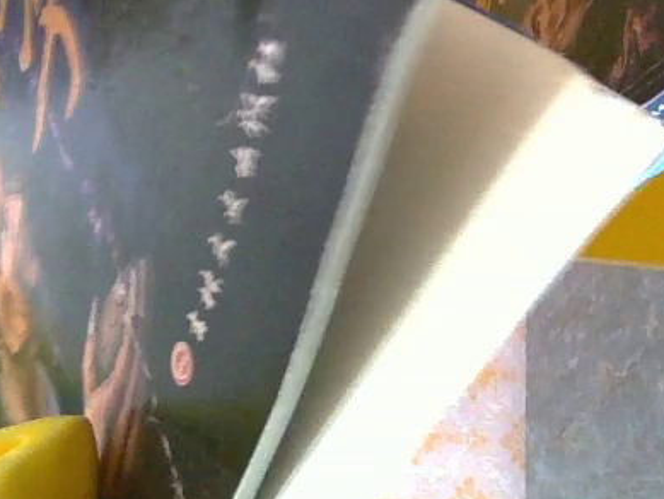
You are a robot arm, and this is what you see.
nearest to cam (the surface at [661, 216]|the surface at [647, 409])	surface at [661, 216]
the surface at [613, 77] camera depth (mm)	184
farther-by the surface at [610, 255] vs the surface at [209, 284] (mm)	279
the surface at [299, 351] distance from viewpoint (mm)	65
